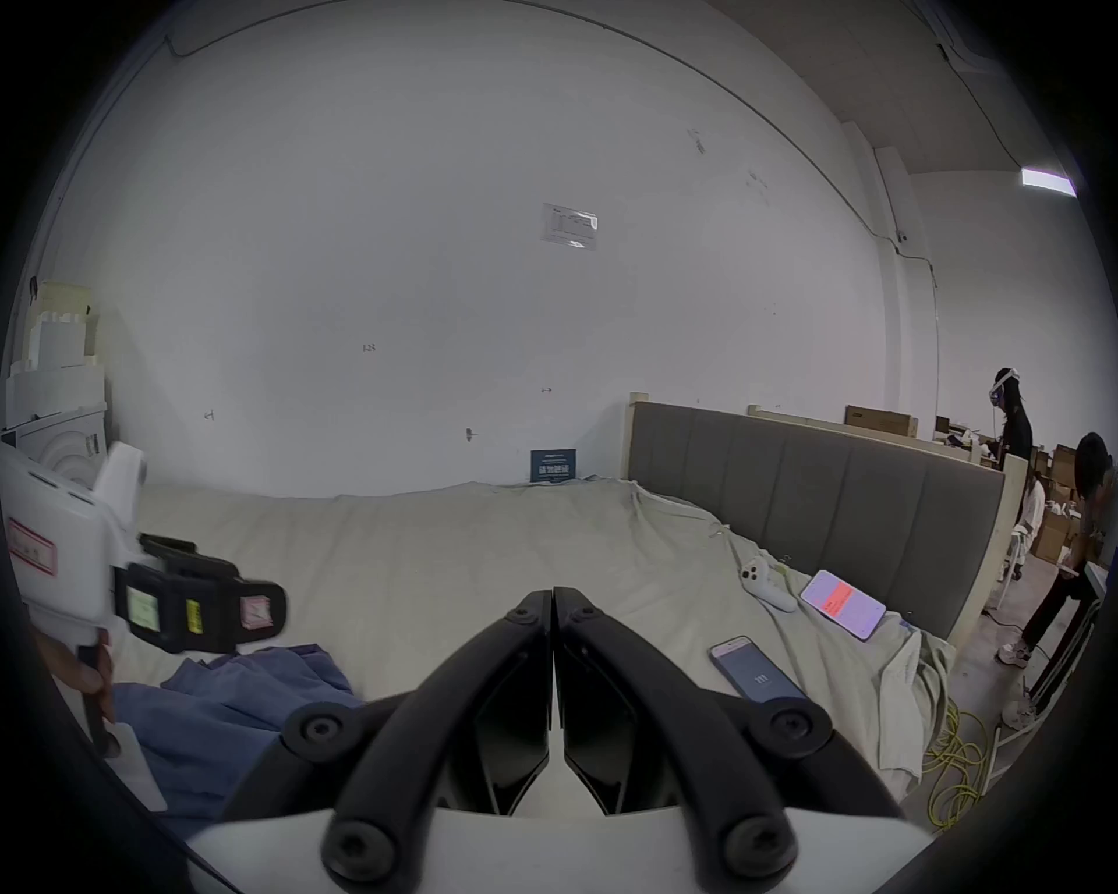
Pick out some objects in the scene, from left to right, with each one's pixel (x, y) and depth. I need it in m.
1. dark blue box: [549, 466]; 1.215 m
2. dark smartphone: [753, 675]; 0.326 m
3. white game controller: [758, 580]; 0.495 m

